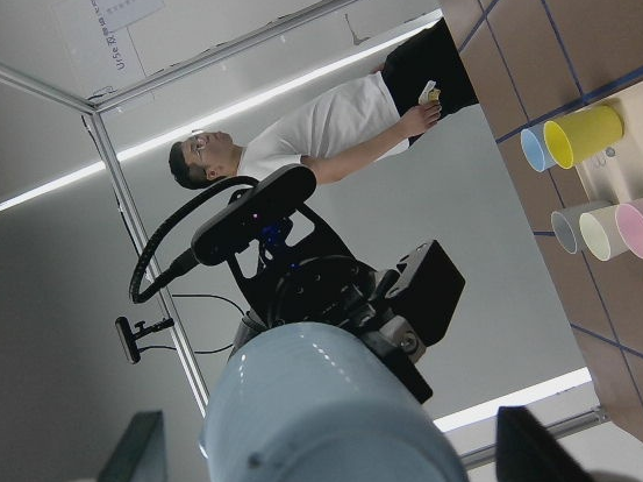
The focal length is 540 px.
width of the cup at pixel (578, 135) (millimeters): 63
